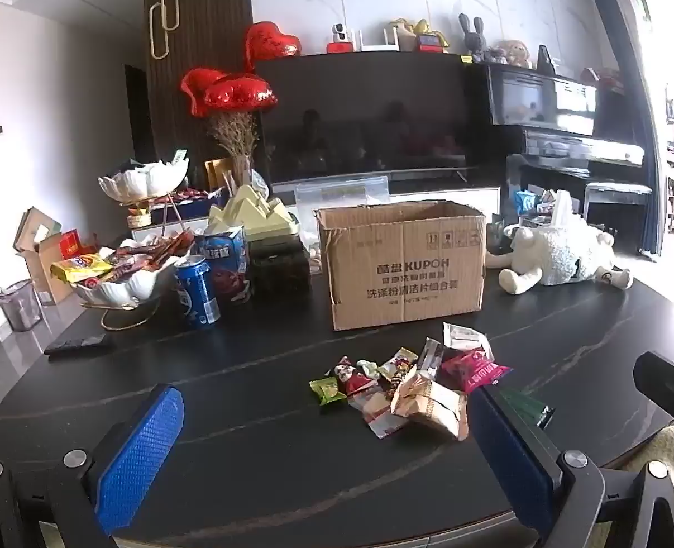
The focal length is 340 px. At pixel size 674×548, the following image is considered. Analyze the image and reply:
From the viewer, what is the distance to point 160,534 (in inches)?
7.95

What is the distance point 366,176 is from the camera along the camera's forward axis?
1892 mm

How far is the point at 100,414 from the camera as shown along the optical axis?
340mm

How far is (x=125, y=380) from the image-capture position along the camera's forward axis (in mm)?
407

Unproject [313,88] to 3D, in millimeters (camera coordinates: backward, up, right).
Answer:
(-1654, 1000, -118)

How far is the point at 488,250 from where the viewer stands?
0.71 meters

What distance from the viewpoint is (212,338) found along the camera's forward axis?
50.3 cm

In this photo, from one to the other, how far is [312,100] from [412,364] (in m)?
1.67

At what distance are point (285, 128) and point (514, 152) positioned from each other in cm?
121.7

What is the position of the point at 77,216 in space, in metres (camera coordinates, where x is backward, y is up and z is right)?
(-2.322, 0.528, -2.231)

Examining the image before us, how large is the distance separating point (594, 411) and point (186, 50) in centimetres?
223.5

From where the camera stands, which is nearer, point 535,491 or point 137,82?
point 535,491

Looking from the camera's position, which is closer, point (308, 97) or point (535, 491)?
point (535, 491)

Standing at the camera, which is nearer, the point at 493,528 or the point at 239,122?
the point at 493,528

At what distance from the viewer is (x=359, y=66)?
5.316 feet

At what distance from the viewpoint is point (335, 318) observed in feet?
1.56

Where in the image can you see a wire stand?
(110, 314)

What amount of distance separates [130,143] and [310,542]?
165.33 inches
